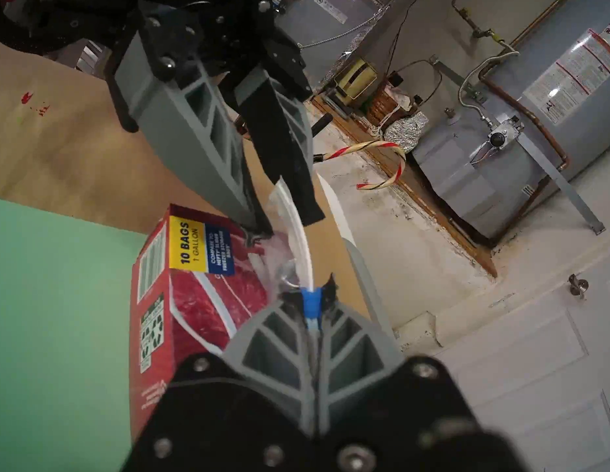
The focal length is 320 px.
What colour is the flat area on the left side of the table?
The flat area on the left is light green.
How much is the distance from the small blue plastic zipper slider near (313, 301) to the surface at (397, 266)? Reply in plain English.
Approximately 140.6 centimeters.
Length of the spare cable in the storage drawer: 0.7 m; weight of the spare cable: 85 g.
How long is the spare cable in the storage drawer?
The spare cable is 0.7 m long.
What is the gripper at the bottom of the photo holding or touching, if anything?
A plastic bag's edge with a blue piece
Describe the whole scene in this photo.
Two robot grippers with ribbed grey fingers are working over a table, next to a box of one-gallon bags. The table has a brown surface and a green area on the left. Behind it are a large grey tank with pipes and labels, some clutter on a wooden ledge, and a white door.
